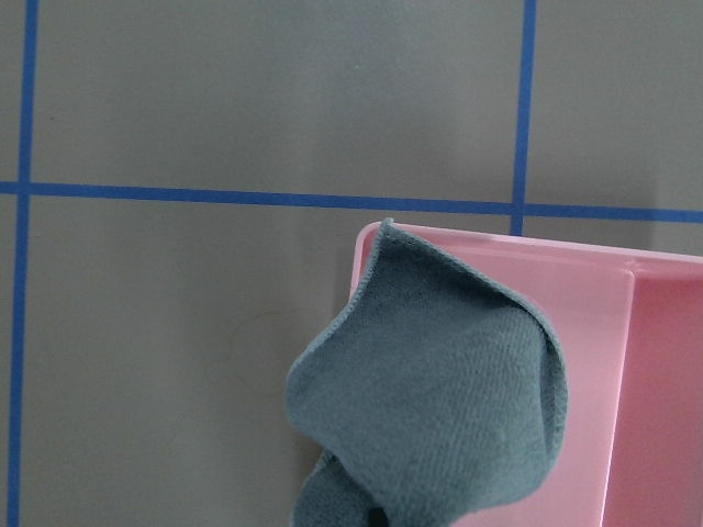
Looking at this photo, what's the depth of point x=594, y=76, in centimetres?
40.7 centimetres
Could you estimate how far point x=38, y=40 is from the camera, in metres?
0.395 metres
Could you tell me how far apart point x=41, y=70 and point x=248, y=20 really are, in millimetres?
167 millimetres
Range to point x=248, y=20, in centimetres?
39.8 centimetres
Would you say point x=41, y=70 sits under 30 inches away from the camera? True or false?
true
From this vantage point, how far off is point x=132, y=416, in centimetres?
41.3 centimetres
